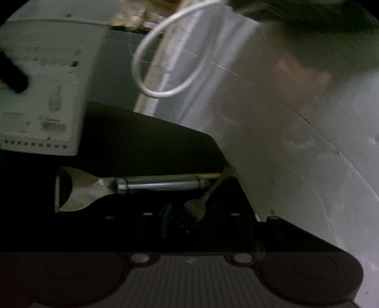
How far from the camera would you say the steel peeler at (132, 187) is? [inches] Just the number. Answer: 6.1
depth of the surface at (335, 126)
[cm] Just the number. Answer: 14.4
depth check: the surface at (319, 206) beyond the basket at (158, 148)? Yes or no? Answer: no
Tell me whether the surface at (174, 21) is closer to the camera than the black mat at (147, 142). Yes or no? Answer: no
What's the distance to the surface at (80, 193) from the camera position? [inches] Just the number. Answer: 4.8
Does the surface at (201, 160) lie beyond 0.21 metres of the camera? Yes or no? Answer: yes
